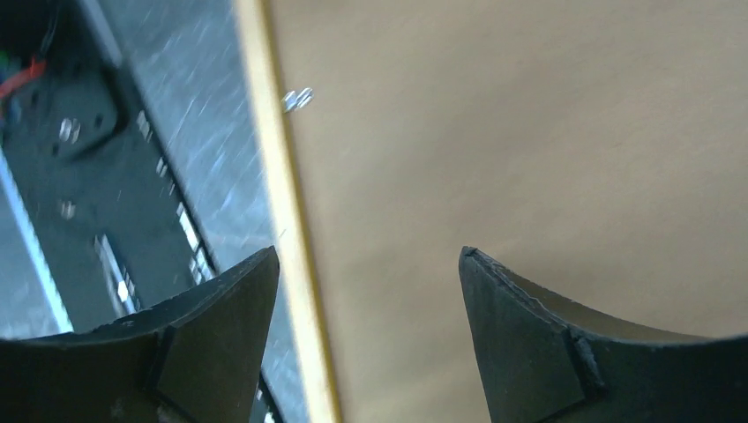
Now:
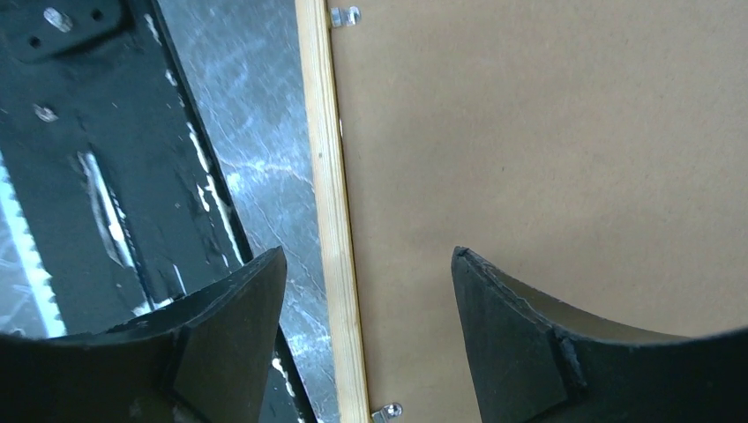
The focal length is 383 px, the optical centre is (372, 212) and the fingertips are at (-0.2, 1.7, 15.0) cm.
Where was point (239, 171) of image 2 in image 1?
[223, 243]
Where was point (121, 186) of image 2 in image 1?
[129, 263]
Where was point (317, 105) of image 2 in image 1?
[279, 183]
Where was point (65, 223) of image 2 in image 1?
[89, 298]
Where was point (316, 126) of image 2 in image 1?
[279, 204]
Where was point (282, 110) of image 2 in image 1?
[254, 188]
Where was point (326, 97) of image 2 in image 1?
[287, 175]
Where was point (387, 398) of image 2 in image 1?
out of view
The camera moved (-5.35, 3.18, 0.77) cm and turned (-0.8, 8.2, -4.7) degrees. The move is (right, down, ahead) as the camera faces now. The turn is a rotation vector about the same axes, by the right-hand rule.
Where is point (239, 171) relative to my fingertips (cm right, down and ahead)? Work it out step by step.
Match in image 1: (223, 243)
Lens distortion: small
Corrected for the turn = (223, 243) rotated by (0.8, -8.2, 4.7) degrees = (154, 224)
Shift in x = 154 − 239 = -85 px
Pixels from centre = 154 − 372 = -218 px
Depth = (focal length × move right − pixels from centre × move ahead) ÷ shift = (383 × (-5.35) − (-218) × 0.77) ÷ (-85) = (-2049.05 − (-167.86)) ÷ (-85) = -1881.19 ÷ (-85) = 22.1 cm
Right of the camera = (x − centre x) × depth ÷ focal length = (239 − 372) × 22.1 ÷ 383 = -7.7 cm
Down from the camera = (y − centre y) × depth ÷ focal length = (171 − 212) × 22.1 ÷ 383 = -2.4 cm
Offset = (right, down, depth) − fingertips = (-7.7, -2.4, 22.1) − (-0.2, 1.7, 15.0) = (-7.5, -4.1, 7.1) cm
Between the fingers? no
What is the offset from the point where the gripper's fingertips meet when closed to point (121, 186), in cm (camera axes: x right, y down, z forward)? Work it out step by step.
Match in image 1: (129, 263)
Lens distortion: small
Corrected for the turn = (129, 263) rotated by (0.8, -8.2, 4.7) degrees = (41, 238)
Shift in x = 41 − 121 = -80 px
Pixels from centre = 41 − 372 = -331 px
Depth = (focal length × move right − pixels from centre × move ahead) ÷ shift = (383 × (-5.35) − (-331) × 0.77) ÷ (-80) = (-2049.05 − (-254.87)) ÷ (-80) = -1794.18 ÷ (-80) = 22.4 cm
Right of the camera ≈ -14.8 cm
Down from the camera ≈ -1.6 cm
Offset = (right, down, depth) − fingertips = (-14.8, -1.6, 22.4) − (-0.2, 1.7, 15.0) = (-14.6, -3.3, 7.4) cm
Between the fingers? no
